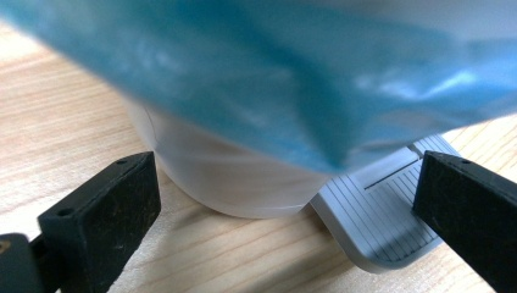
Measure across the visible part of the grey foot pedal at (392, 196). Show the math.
True span ~ 3.3 cm
Opposite edges: (377, 162), (419, 256)
Span in pixels = sqrt((419 - 377)**2 + (256 - 162)**2) = 103 px
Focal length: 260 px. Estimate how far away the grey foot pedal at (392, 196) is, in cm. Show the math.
Depth = focal length * true span / span in pixels = 260 * 3.3 / 103 = 8.3 cm
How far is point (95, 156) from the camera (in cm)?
11.8
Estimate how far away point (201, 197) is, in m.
0.103
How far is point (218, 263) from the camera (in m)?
0.102
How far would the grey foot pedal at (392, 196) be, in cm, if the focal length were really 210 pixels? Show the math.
Depth = focal length * true span / span in pixels = 210 * 3.3 / 103 = 6.7 cm
